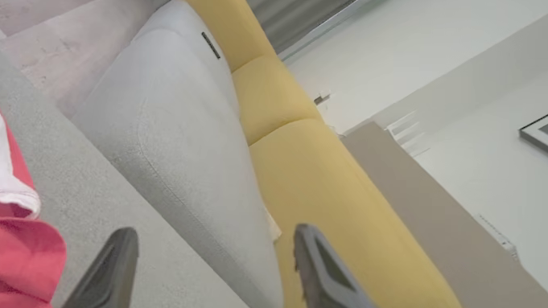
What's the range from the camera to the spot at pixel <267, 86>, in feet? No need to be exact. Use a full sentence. Relative to the camera, the spot at pixel <267, 86> sits at a depth of 7 feet.
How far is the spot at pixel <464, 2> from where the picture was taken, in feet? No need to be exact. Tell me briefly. The spot at pixel <464, 2> sits 9 feet from the camera.
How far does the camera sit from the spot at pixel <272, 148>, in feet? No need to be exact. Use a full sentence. The spot at pixel <272, 148> has a depth from the camera of 6 feet.
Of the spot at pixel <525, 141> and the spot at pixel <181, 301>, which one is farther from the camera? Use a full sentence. Between the spot at pixel <181, 301> and the spot at pixel <525, 141>, the one lying at greater depth is the spot at pixel <525, 141>.
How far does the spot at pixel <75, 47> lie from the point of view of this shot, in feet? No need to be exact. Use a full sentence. The estimated depth of the spot at pixel <75, 47> from the camera is 5 feet.
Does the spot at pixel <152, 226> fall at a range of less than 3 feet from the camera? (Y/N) Y
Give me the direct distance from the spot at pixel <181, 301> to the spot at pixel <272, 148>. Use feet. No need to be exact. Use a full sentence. The estimated distance from the spot at pixel <272, 148> to the spot at pixel <181, 301> is 4 feet.
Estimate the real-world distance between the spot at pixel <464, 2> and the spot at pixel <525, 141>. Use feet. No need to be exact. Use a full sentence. As the crow flies, the spot at pixel <464, 2> to the spot at pixel <525, 141> is 4 feet.
